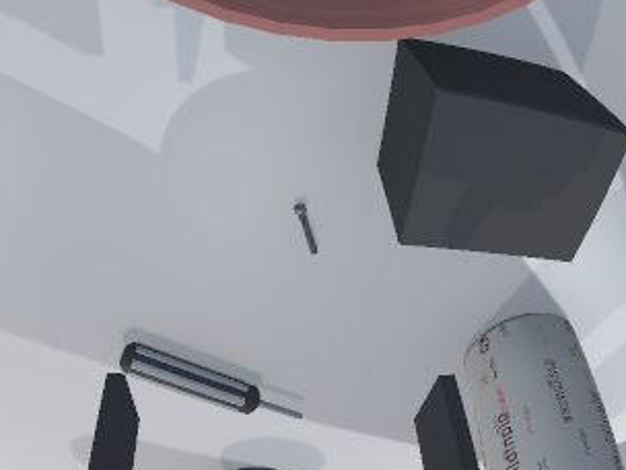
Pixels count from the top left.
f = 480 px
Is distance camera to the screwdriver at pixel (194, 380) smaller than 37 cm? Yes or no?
Yes.

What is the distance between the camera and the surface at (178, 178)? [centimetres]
Approximately 17.2 cm.

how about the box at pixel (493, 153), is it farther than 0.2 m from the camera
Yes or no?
No.

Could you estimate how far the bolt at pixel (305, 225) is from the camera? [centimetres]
Approximately 18.4 cm.

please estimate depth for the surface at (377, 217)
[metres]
Approximately 0.187 m.

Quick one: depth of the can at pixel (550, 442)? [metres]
Approximately 0.169 m.

